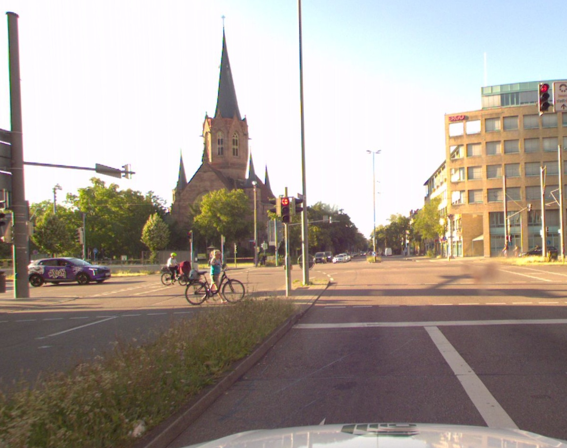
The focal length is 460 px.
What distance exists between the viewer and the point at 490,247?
212 feet

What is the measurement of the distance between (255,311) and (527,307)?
6.43 meters

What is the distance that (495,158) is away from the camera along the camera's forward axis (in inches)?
2545

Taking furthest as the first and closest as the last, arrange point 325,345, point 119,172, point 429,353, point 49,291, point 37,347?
point 119,172, point 49,291, point 37,347, point 325,345, point 429,353

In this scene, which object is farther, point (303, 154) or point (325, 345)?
point (303, 154)

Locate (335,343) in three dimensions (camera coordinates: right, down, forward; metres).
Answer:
(0.90, 1.91, 7.37)

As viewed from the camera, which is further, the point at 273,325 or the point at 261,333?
the point at 273,325

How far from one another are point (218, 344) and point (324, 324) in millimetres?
3322

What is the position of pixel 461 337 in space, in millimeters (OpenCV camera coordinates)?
(3077, 1904, 7358)

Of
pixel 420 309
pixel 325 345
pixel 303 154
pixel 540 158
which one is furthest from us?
pixel 540 158

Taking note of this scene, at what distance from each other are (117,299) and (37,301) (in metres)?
3.09

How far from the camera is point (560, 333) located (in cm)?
704

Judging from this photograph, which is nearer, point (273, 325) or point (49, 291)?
point (273, 325)

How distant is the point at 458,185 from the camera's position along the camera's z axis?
221 feet

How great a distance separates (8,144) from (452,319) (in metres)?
19.8

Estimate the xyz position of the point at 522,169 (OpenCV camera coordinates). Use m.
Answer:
(35.45, -8.04, 62.82)

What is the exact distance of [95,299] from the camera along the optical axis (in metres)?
19.5

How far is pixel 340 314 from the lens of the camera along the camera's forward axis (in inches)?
416

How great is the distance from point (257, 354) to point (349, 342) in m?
1.57

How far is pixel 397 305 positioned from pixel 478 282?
23.5 ft

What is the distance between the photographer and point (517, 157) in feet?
207

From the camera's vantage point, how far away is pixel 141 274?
38457mm

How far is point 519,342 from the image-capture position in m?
6.53
